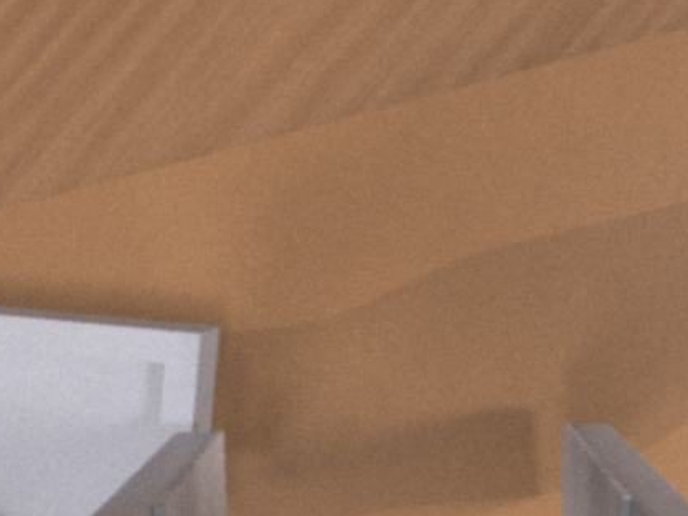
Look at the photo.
**Question:** gripper axis vs pixel 357,249: inside 25 millimetres?
(A) Yes (B) No
**Answer:** B

**Question:** By how much, and which way, is pixel 271,50 off to the side of the gripper?
(A) 32 millimetres to the right (B) 32 millimetres to the left
**Answer:** B

**Question:** How far to go forward till I'm level with pixel 271,50?
(A) 6 millimetres (B) 16 millimetres (C) 27 millimetres (D) 10 millimetres
**Answer:** C

